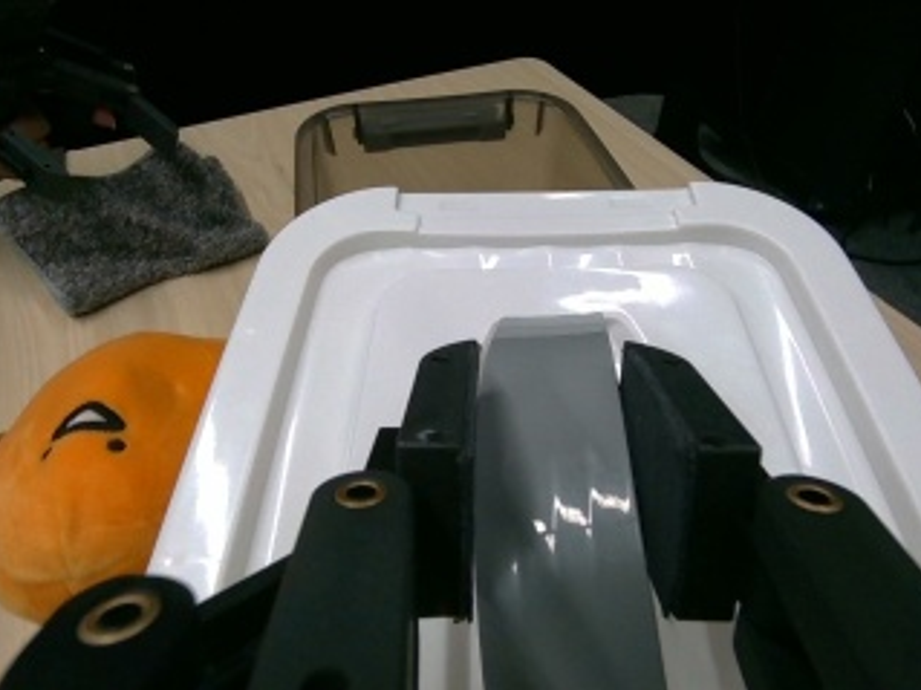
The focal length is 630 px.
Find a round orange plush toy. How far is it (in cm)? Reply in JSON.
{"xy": [76, 474], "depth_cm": 22.0}
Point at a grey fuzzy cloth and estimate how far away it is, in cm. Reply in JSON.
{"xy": [128, 229], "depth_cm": 43.8}
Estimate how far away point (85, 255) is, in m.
0.435
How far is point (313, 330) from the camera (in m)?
0.173
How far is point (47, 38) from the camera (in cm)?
39.6
